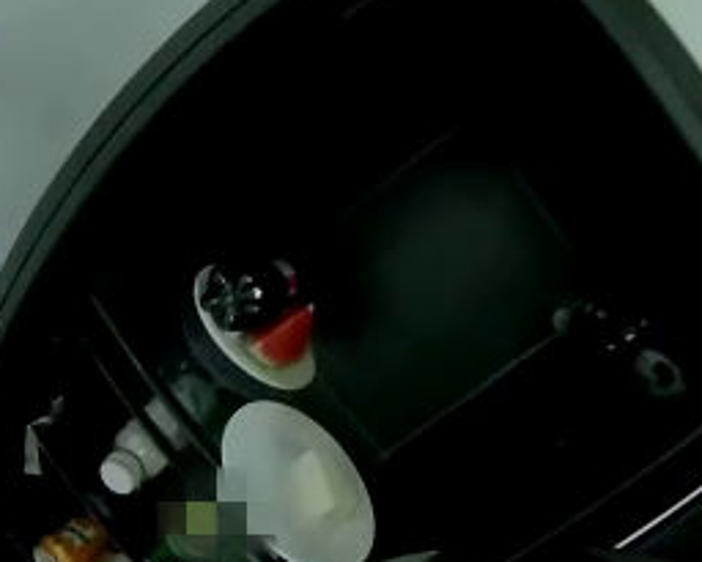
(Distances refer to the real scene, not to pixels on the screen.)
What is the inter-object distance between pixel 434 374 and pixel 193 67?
0.40 meters

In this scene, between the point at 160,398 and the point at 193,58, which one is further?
the point at 160,398

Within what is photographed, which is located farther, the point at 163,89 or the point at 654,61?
the point at 163,89

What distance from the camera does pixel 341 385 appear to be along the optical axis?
1.746ft

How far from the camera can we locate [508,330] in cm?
46.8

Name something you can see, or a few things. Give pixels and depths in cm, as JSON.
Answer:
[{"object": "bowl", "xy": [297, 486], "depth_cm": 31.5}]

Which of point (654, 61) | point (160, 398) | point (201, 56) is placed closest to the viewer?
point (654, 61)

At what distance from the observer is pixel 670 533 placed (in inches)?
4.89

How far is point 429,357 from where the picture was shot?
49.8 cm

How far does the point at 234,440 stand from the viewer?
0.30 m

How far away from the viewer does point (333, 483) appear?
32.0 centimetres

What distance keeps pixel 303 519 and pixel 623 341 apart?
0.27 meters

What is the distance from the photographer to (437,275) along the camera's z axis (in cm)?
49.2

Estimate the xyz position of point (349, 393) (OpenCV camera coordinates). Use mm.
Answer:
(-6, 143, 530)

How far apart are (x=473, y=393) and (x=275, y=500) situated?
281mm

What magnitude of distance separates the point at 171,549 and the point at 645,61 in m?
0.58

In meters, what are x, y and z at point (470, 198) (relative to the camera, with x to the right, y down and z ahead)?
(0.136, -0.100, 0.478)

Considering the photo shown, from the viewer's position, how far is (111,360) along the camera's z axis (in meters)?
0.37
